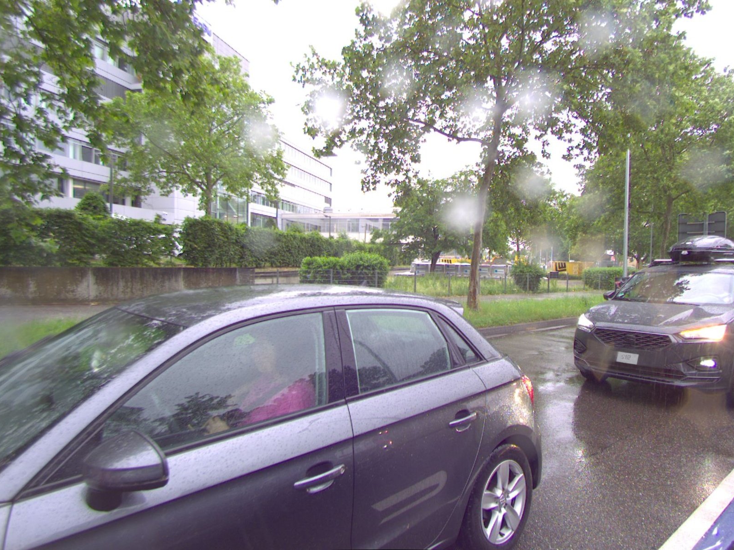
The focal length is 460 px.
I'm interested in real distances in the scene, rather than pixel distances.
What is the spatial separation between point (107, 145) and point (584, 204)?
84.8 ft

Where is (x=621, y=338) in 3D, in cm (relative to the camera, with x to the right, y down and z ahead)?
(315, 76, 550)

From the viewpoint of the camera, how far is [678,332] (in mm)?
4869

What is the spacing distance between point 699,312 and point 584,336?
1275mm

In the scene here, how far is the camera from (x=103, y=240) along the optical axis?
16.0 metres

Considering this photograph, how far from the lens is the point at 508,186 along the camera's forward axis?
1525cm

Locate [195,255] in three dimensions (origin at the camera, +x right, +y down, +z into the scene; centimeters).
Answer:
(-649, -75, 1764)

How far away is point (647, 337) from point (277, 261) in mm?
20217

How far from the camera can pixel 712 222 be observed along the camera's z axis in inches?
1079

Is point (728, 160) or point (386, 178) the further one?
point (728, 160)

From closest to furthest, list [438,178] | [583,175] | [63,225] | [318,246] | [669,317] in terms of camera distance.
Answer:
[669,317], [63,225], [583,175], [318,246], [438,178]

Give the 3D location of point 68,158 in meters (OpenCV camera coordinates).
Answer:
(-29.81, -11.26, 46.84)

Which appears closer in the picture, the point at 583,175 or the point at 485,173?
the point at 485,173

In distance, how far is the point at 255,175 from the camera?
33.7 m

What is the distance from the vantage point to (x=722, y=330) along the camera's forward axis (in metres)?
4.84

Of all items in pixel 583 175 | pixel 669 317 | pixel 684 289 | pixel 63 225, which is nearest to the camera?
pixel 669 317

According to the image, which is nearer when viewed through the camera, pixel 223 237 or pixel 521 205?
pixel 521 205

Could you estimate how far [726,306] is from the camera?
525cm

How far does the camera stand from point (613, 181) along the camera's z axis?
22.7 metres

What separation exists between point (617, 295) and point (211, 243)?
15.2 m

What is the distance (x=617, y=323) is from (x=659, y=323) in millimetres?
453

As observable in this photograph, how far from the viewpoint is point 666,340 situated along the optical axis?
5094mm

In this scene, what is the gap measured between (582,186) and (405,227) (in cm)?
1218
